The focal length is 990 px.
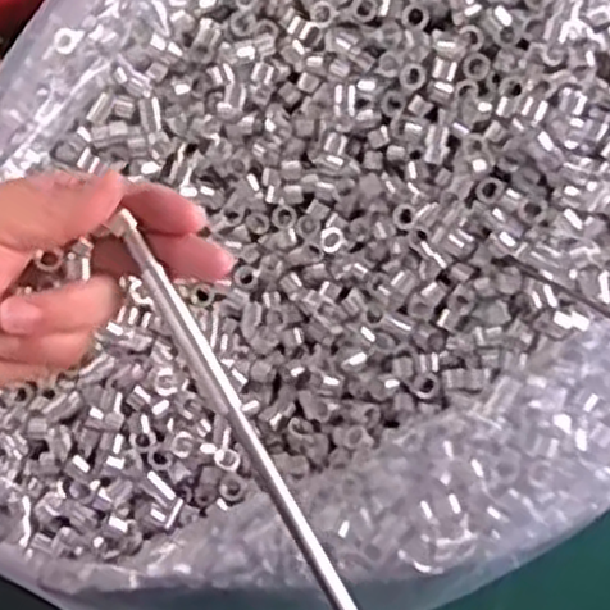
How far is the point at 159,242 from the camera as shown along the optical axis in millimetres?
402

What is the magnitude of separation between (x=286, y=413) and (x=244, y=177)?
0.118 m

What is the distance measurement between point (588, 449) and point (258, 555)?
14.8 centimetres

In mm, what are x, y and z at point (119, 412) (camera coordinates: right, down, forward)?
(-88, 51, 457)

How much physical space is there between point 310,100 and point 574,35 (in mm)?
122

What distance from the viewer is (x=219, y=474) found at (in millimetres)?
462

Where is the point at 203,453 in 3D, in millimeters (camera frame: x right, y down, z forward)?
(-49, 70, 463)

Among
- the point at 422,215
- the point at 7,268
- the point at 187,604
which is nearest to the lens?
the point at 7,268

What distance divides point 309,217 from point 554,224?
0.114m

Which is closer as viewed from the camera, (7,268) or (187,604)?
(7,268)

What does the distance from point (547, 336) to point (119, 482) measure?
20.3 centimetres

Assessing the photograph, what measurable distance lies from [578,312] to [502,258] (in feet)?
0.133

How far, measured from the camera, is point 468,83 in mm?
463

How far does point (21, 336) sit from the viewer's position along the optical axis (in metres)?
0.377

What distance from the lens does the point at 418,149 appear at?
0.467m

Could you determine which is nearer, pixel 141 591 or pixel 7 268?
pixel 7 268

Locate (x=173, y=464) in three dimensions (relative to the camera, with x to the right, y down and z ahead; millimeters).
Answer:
(-63, 76, 461)

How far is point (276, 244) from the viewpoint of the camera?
1.612ft

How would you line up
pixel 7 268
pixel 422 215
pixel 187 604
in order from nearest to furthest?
1. pixel 7 268
2. pixel 187 604
3. pixel 422 215

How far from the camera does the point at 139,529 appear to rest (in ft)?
1.470

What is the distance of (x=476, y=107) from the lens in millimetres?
462

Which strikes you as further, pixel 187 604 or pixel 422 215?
pixel 422 215

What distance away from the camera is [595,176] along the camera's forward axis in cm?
44.7
